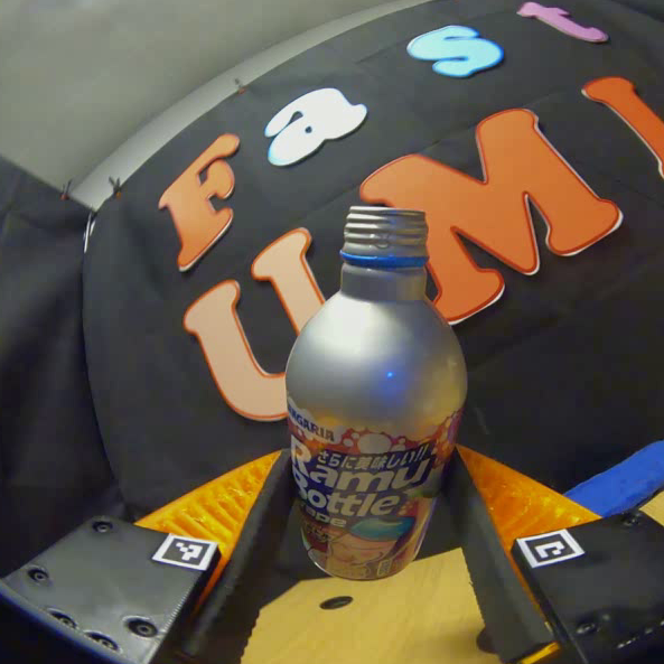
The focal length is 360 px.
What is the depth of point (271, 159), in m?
0.64
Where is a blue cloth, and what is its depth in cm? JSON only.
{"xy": [601, 502], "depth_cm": 29.0}
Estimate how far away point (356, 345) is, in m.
0.09
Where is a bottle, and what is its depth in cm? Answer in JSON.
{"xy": [377, 362], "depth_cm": 9.1}
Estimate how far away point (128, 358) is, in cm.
59.3
